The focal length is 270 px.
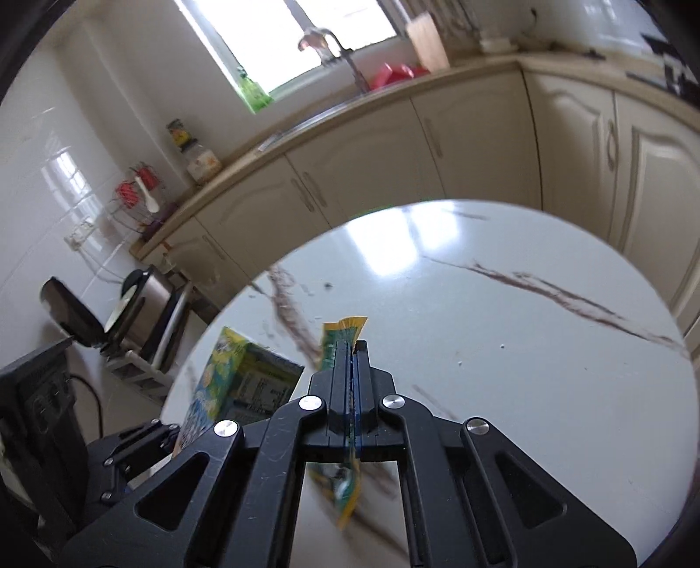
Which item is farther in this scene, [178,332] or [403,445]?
[178,332]

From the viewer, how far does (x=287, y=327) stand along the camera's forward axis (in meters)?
0.263

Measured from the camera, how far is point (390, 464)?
0.137 meters

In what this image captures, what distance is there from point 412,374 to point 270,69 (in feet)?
4.707

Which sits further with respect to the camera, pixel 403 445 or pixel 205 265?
pixel 205 265

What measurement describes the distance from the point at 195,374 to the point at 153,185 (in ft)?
3.631

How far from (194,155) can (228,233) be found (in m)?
0.568

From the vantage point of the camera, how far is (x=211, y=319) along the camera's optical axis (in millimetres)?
949

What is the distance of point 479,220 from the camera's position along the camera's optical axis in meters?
0.237

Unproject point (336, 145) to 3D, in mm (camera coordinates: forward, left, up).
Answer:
(720, 31, 400)

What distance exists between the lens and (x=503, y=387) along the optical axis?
135 millimetres

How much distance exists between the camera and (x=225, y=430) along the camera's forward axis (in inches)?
2.49

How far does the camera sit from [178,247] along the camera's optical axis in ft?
2.978

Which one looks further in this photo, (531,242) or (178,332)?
(178,332)

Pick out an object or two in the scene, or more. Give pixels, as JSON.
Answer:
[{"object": "open cooker", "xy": [88, 315]}]

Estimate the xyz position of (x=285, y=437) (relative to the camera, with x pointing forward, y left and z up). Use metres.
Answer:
(0.064, 0.017, -0.042)

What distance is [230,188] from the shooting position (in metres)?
0.783

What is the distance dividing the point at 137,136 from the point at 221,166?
518 mm
